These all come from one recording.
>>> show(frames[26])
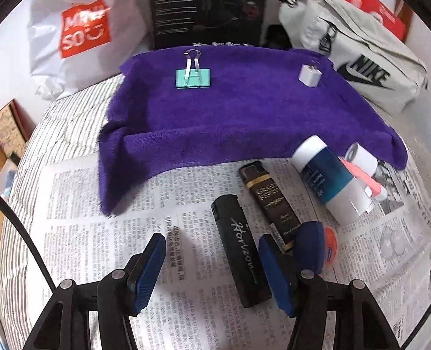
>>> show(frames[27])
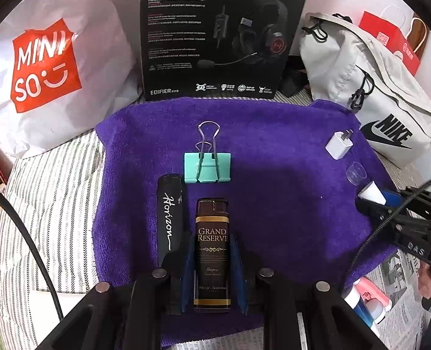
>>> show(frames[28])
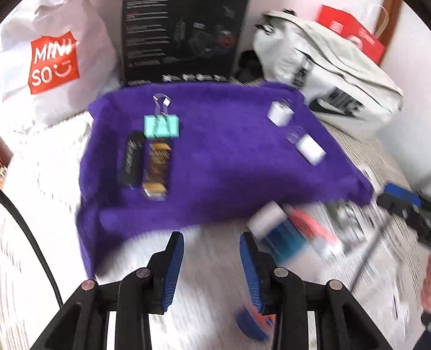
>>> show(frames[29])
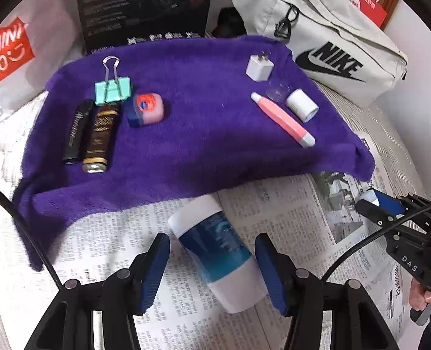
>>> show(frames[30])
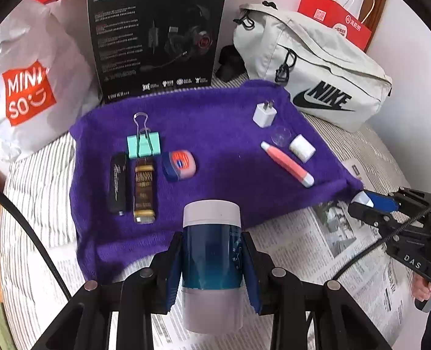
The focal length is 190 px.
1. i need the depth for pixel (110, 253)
Approximately 12.9 centimetres.
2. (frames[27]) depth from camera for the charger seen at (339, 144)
Approximately 20.7 centimetres.
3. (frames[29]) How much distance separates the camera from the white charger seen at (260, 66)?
Approximately 21.2 centimetres.
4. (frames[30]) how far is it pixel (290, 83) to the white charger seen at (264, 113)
Approximately 9.7 centimetres.
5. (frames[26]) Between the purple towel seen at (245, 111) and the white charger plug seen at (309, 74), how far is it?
Approximately 15.2 centimetres.
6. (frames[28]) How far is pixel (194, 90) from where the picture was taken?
Approximately 27.0 centimetres.
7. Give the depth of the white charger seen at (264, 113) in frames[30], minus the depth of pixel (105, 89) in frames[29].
10.5 centimetres.
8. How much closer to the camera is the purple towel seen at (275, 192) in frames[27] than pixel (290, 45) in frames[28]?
8.4 centimetres.
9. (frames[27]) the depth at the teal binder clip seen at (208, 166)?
Approximately 16.5 centimetres.
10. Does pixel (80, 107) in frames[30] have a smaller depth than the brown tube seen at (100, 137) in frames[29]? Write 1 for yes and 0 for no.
0
